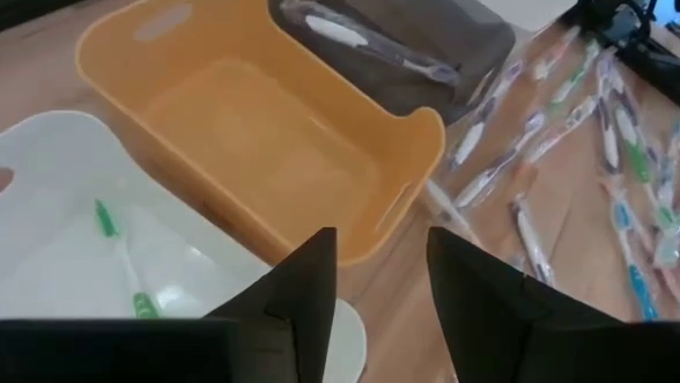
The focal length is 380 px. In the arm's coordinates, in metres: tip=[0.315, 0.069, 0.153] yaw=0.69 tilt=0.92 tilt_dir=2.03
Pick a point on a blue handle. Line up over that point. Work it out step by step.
Blue handle: pixel (635, 277)
Spot straight below the gripper: (297, 330)
Offset right in the picture ≈ 0.317 m
Offset up in the picture ≈ 0.062 m
Picture right, in the arm's axes = (cos(yaw), sin(yaw)) = (cos(0.69), sin(0.69)) = (0.771, 0.637)
Picture up, in the arm's axes = (-sin(yaw), cos(yaw)) = (-0.637, 0.771)
Move = offset right × picture right + offset up × picture up = 0.317 × (0.771, 0.637) + 0.062 × (-0.637, 0.771) = (0.205, 0.250) m
Goal = tip + move = (0.315, 0.069) + (0.205, 0.250) = (0.520, 0.319) m
Length of the move = √(0.205² + 0.250²) = 0.323 m
Lined up already (within 0.02 m)? 0.323 ≥ 0.02, so no
